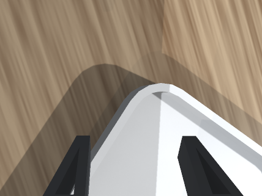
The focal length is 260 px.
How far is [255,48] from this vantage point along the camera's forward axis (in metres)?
0.19

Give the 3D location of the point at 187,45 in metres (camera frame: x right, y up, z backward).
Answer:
(0.036, 0.034, -0.172)

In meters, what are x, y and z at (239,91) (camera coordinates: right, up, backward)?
(0.072, 0.004, -0.183)

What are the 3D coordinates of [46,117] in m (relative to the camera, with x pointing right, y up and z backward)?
(-0.048, -0.011, -0.148)

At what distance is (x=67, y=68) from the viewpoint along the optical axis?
5.96 inches

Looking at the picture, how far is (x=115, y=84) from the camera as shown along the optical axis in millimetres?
159

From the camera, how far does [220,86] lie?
0.586 ft

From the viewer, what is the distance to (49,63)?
14.8 centimetres

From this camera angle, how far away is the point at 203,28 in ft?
0.57

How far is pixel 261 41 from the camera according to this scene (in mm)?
187

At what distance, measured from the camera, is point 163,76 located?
0.550 ft

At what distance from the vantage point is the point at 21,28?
0.14 meters
